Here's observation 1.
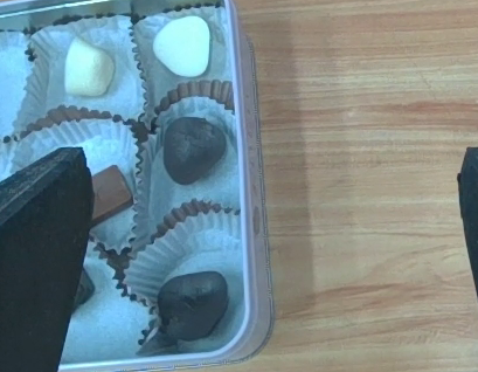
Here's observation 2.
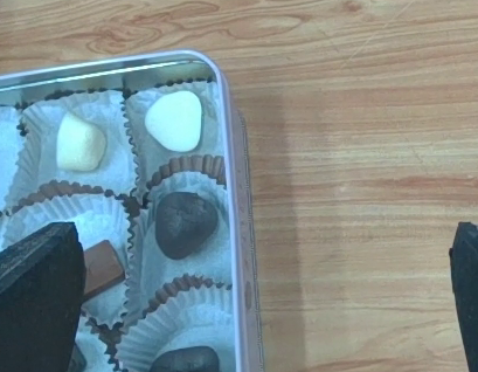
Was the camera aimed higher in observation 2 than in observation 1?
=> Yes.
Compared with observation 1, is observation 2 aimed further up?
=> Yes.
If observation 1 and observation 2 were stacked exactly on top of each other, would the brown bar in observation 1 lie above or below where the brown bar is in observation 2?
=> Above.
